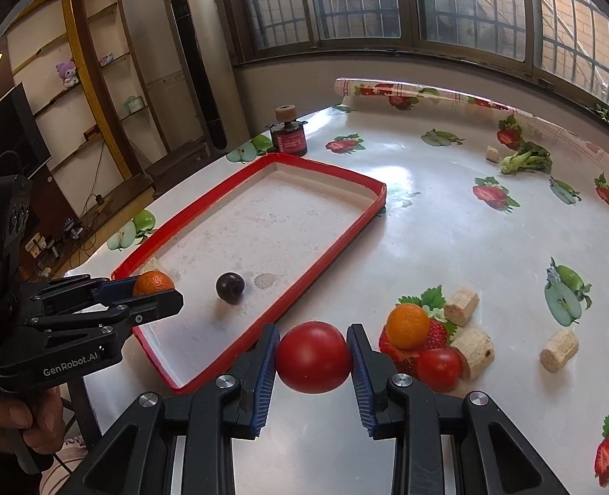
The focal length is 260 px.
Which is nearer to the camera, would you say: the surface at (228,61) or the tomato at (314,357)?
The tomato at (314,357).
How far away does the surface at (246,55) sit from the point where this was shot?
Roughly 165.3 cm.
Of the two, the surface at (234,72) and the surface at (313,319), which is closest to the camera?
The surface at (313,319).
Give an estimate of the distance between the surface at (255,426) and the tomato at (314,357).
Roughly 4.0 cm.
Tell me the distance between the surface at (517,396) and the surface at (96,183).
Roughly 235.6 cm.
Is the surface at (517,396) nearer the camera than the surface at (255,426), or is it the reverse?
The surface at (255,426).
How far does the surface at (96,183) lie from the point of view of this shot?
Roughly 153.1 cm.
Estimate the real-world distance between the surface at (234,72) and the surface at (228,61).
Roughly 24.1 cm.
